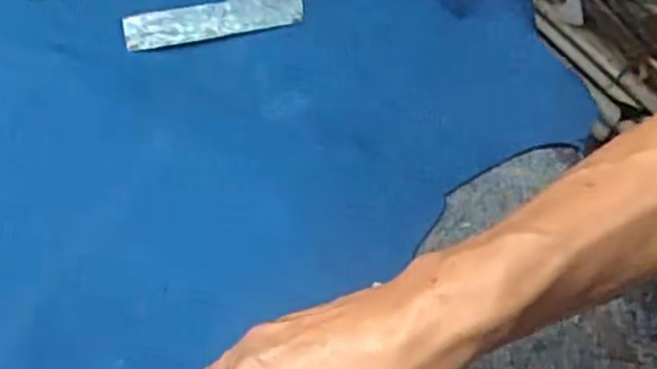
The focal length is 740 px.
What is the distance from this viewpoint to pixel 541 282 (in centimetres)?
30.0

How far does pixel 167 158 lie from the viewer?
47.9 centimetres

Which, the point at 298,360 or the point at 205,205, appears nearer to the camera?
the point at 298,360

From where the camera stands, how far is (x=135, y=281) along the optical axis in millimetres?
438

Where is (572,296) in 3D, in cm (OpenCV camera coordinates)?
(10.1, 4.6, 30.8)

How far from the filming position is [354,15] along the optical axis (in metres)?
0.55

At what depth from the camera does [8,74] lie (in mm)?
490

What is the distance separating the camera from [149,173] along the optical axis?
471 millimetres

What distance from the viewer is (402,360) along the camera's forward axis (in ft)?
0.97

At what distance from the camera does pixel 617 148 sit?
0.33 meters

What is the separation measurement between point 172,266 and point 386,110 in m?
0.18

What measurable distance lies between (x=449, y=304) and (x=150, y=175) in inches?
9.51

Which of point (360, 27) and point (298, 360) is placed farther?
point (360, 27)

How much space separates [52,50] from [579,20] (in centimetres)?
152.6

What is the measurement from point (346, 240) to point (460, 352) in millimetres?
171

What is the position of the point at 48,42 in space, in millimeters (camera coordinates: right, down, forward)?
(-194, -98, 511)

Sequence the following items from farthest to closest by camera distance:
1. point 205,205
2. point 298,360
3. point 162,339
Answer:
1. point 205,205
2. point 162,339
3. point 298,360

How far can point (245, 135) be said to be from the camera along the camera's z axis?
497mm

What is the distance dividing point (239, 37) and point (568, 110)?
23.9 centimetres

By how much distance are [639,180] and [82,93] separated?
35.0 cm

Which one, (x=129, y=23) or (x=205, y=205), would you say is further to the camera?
(x=129, y=23)

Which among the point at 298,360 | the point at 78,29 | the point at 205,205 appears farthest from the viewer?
the point at 78,29

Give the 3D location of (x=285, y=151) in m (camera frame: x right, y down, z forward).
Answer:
(-0.029, -0.022, 0.493)
